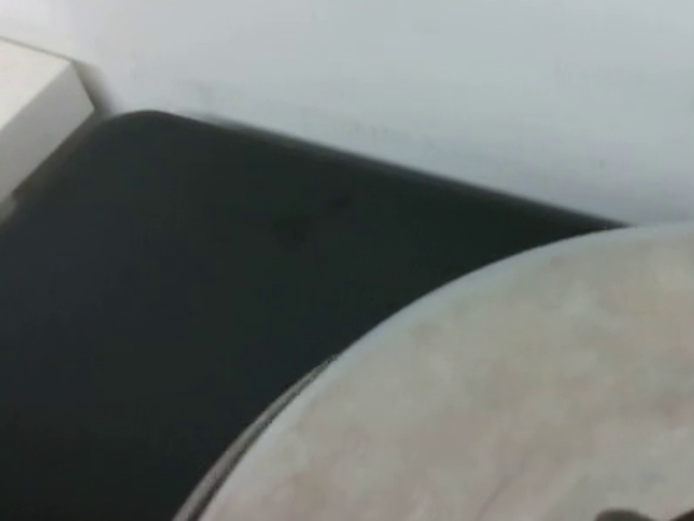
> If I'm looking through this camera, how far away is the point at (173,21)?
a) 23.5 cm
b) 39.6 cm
b
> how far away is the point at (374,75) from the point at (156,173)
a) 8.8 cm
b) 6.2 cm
a
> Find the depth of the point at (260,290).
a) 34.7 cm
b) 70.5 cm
a
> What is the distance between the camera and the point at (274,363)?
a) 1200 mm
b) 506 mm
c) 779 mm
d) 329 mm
d
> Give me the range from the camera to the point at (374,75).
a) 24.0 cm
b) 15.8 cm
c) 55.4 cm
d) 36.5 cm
d
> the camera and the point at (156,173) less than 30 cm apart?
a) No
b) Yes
a
